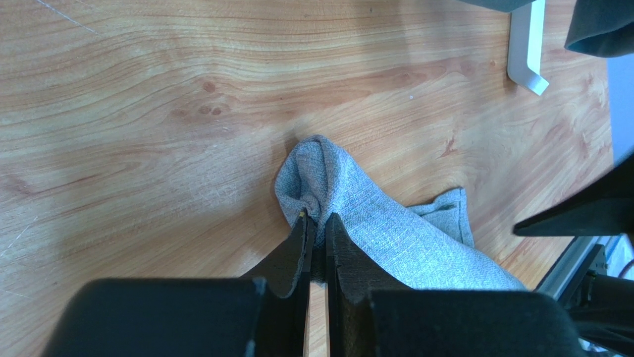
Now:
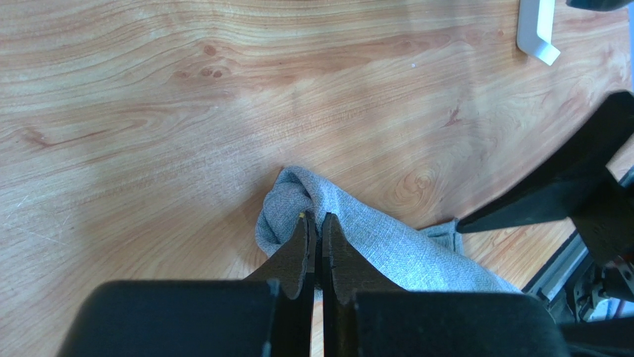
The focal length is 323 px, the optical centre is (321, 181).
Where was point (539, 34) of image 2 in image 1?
[529, 66]
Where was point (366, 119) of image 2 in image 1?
[366, 152]
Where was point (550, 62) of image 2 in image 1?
[539, 93]
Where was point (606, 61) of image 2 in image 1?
[587, 88]
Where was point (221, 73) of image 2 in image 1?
[220, 110]
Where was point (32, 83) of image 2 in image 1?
[16, 126]
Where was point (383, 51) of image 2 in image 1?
[382, 84]
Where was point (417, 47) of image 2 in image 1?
[415, 79]
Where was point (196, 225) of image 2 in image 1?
[191, 271]
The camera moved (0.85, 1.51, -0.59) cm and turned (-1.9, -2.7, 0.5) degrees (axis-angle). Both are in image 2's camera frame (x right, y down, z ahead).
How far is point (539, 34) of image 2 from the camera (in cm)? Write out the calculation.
In image 1: (529, 66)
Lens distortion: small
With the camera's turn undone = (529, 66) rotated by (1.9, 2.7, -0.5) degrees = (553, 48)
Shift in x = 553 - 539 = 14 px
Pixels from centre = 553 - 321 = 232 px
Depth = (focal length * move right - pixels from centre * move ahead) / shift = (323 * 0.85 - 232 * (-0.59)) / 14 = (274.55 - (-136.88)) / 14 = 411.43 / 14 = 29.4 cm
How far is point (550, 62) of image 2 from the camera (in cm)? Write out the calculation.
In image 1: (539, 93)
Lens distortion: small
With the camera's turn undone = (539, 93) rotated by (1.9, 2.7, -0.5) degrees = (563, 76)
Shift in y = 76 - 62 = 14 px
Pixels from centre = 76 - 181 = -105 px
Depth = (focal length * move down - pixels from centre * move ahead) / shift = (323 * 1.51 - (-105) * (-0.59)) / 14 = (487.73 - 61.95) / 14 = 425.78 / 14 = 30.4 cm
